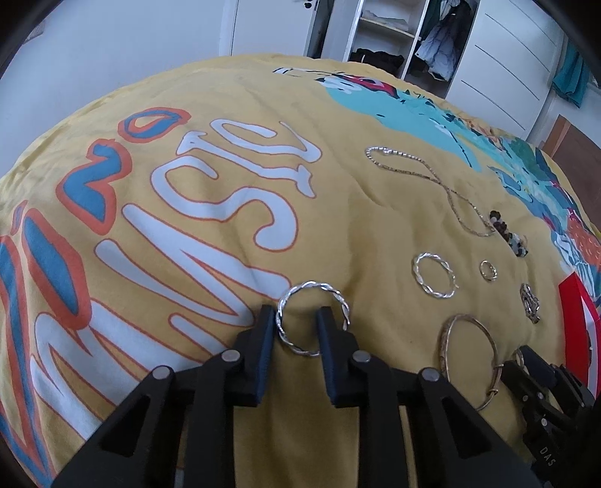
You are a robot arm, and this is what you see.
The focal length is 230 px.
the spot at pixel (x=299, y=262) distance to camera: 5 in
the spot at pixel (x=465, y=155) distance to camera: 12 in
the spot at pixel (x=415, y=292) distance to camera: 5 in
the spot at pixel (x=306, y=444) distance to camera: 3 in
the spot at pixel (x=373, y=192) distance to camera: 7 in
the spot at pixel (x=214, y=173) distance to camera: 6 in
